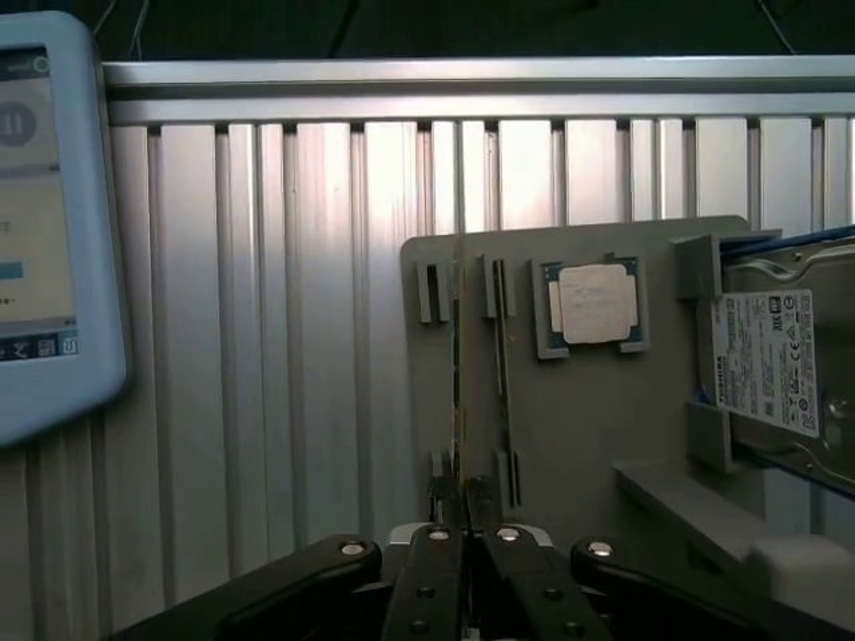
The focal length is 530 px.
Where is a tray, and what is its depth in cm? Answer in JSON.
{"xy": [589, 428], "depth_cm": 30.6}
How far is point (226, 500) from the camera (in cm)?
31.2
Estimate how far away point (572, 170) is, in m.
0.313
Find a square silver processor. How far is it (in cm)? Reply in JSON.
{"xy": [592, 303], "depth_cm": 29.2}
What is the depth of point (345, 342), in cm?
31.2
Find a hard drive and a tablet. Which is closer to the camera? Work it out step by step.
Hard drive: pixel (776, 375), depth: about 23.4 cm
Tablet: pixel (39, 226), depth: about 27.6 cm
Compare the depths: 23.4 < 27.6
Closer: hard drive
